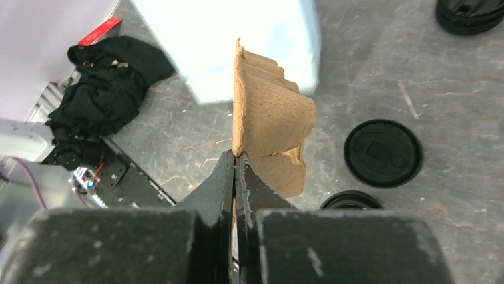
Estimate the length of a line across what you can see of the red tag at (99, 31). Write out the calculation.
Actual size ≈ 11.5 cm
Edge pixels: (83, 45), (117, 18)
Size in pixels = sqrt((117 - 83)^2 + (45 - 18)^2) = 43 px
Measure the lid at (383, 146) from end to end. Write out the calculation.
Actual size ≈ 8.4 cm
Edge pixels: (380, 187), (386, 119)
Size in pixels = sqrt((386 - 380)^2 + (187 - 119)^2) = 68 px
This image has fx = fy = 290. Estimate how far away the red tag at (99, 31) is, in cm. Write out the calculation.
Distance from the camera = focal length * actual size / size in pixels = 290 * 11.5 / 43 = 77.6 cm
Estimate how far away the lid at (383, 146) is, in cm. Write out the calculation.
Distance from the camera = focal length * actual size / size in pixels = 290 * 8.4 / 68 = 35.8 cm
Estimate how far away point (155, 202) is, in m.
0.608
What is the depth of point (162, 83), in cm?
66.6
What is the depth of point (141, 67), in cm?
64.8
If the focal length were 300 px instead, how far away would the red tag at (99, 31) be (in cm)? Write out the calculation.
Distance from the camera = focal length * actual size / size in pixels = 300 * 11.5 / 43 = 80.2 cm
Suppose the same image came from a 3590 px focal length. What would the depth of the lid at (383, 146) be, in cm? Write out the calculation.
Distance from the camera = focal length * actual size / size in pixels = 3590 * 8.4 / 68 = 443.5 cm
